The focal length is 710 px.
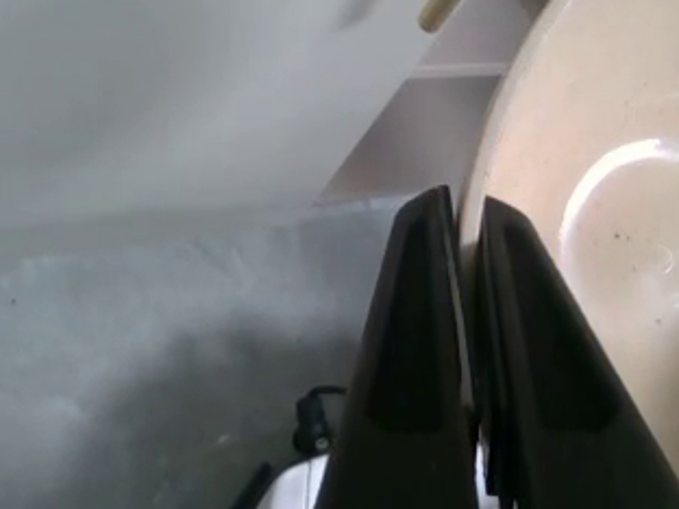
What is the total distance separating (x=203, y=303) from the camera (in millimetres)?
821

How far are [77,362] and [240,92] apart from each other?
0.451 metres

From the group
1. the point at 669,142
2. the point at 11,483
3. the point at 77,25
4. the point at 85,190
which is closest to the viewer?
the point at 669,142

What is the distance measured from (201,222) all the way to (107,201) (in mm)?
145

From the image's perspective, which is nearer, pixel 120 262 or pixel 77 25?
pixel 77 25

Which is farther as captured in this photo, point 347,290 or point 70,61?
point 347,290

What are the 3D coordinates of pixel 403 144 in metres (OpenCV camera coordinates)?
(0.074, -0.124, 0.799)

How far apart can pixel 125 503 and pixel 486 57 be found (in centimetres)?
57.2

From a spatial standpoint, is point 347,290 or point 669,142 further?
point 347,290

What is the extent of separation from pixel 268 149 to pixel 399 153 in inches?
11.43

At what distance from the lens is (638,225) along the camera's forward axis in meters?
0.171

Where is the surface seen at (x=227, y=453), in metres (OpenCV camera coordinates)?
(-0.120, 0.218, 0.794)

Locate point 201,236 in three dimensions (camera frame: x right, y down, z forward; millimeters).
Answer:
(-156, -21, 838)

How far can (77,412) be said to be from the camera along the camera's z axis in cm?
75.8

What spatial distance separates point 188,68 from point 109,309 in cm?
46.2

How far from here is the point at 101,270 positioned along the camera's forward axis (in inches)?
31.19

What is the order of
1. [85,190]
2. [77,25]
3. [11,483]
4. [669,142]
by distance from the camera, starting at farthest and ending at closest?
[11,483] → [85,190] → [77,25] → [669,142]

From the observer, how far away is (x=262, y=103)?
0.449m

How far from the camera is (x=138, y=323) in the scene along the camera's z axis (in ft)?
2.605

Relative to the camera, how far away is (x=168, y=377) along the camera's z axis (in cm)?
79.3

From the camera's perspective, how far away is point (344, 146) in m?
0.564

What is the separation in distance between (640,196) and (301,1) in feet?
0.720

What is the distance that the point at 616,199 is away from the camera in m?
0.170
